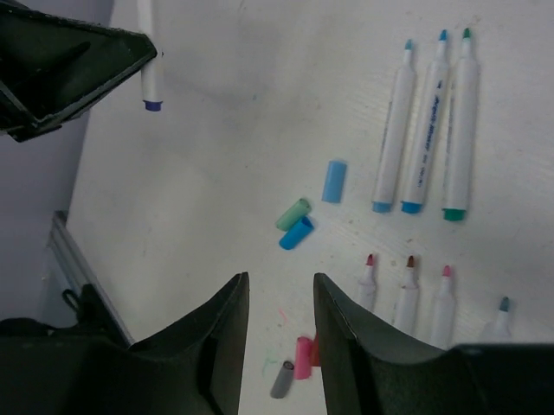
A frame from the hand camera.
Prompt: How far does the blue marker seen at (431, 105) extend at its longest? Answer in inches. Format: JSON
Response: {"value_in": 4.4}

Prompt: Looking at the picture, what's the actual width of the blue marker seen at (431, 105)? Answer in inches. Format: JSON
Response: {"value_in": 0.5}

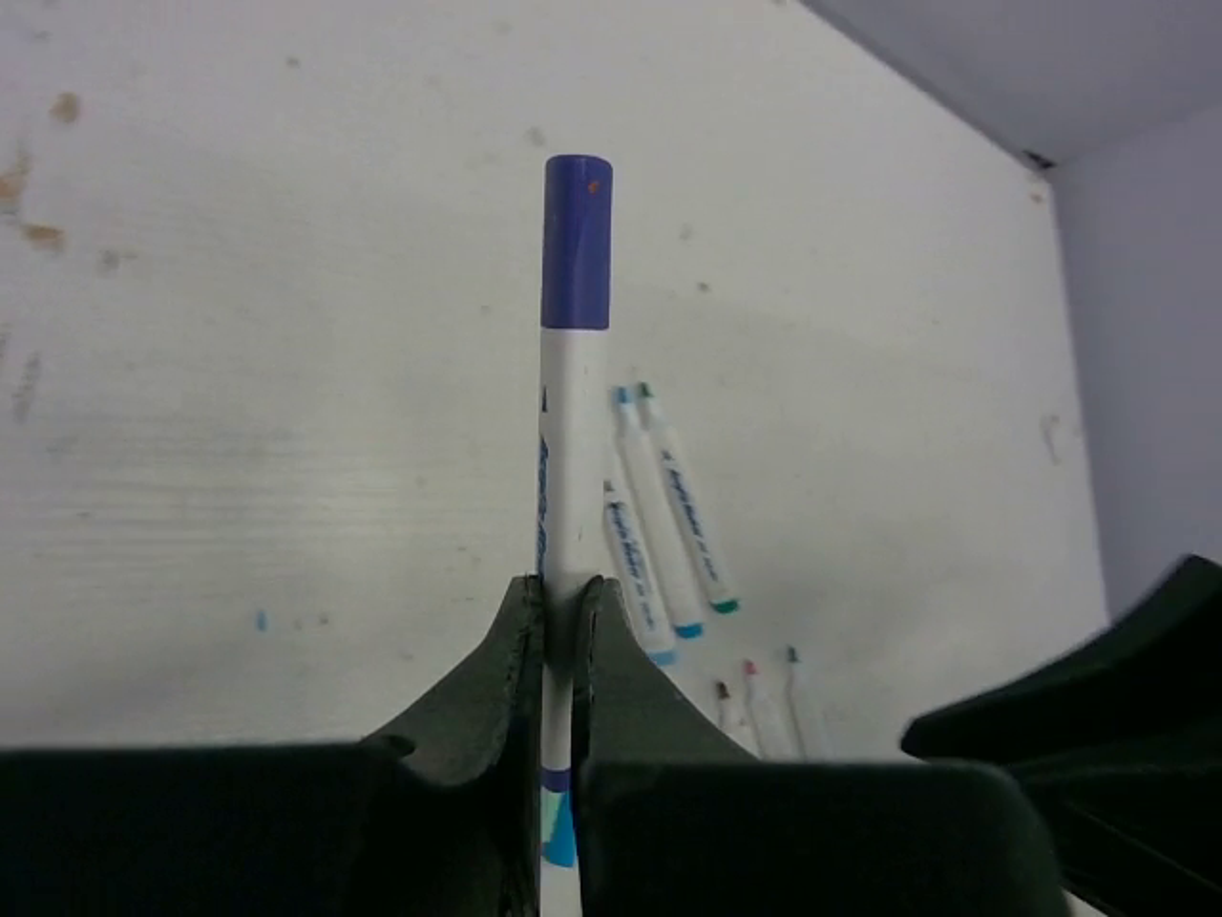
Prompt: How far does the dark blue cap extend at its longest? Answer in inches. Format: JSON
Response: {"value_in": 1.1}

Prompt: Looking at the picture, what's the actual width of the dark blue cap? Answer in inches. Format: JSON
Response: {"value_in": 0.4}

